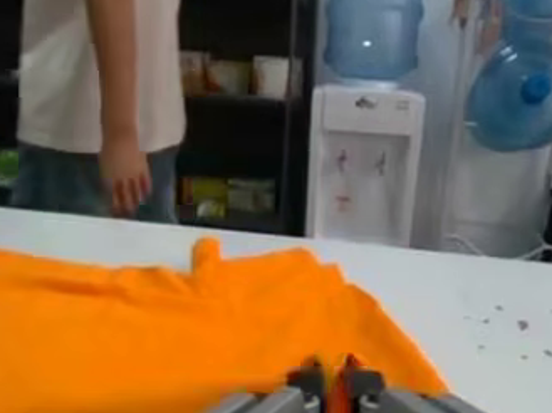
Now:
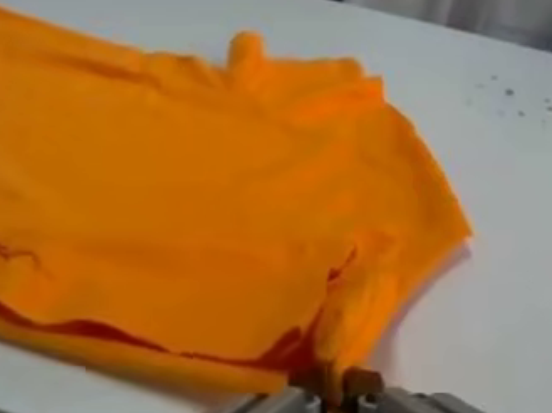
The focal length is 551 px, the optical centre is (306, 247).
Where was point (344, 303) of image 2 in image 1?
out of view
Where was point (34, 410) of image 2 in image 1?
out of view
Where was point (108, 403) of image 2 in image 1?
out of view
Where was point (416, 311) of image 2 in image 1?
out of view
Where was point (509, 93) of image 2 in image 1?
[522, 325]
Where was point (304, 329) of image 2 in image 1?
out of view
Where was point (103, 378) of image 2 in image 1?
out of view
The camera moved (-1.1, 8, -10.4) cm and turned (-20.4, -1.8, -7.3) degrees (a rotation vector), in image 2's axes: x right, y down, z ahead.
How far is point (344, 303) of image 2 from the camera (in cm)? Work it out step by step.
Match in image 1: out of view, so can't triangulate
Depth by eye ≈ 27.8 cm
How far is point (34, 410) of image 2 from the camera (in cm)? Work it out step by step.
Match in image 1: out of view, so can't triangulate
Depth by eye ≈ 22.5 cm
